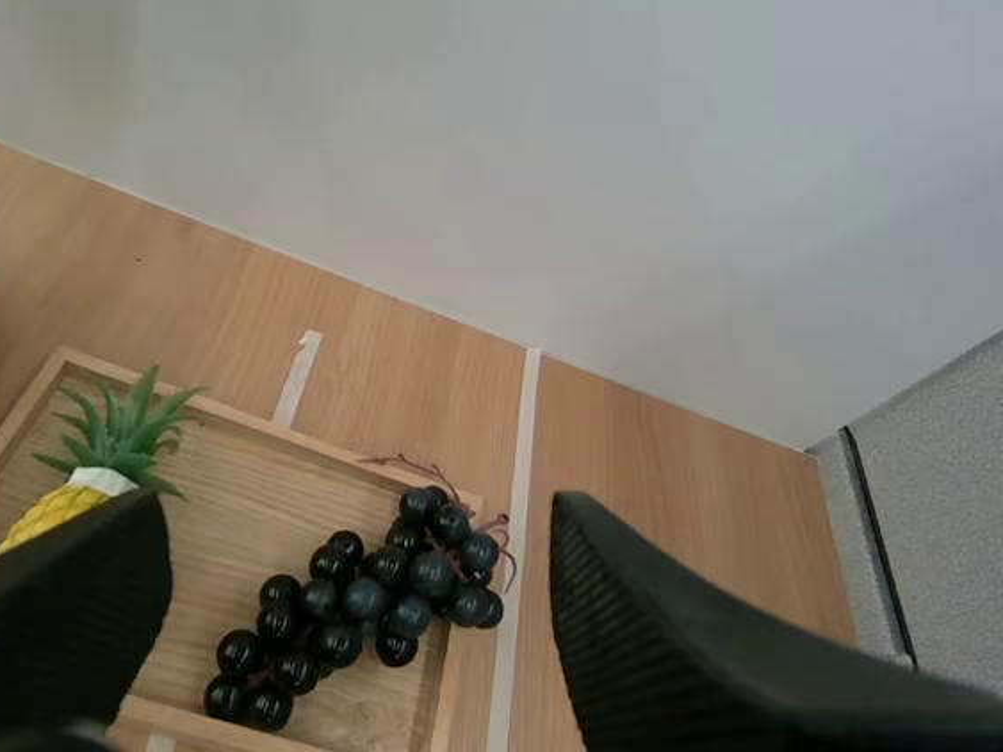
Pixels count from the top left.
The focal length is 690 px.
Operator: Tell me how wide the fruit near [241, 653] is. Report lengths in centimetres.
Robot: A gripper closing on the fruit near [241, 653] needs an opening of about 2.0 cm.
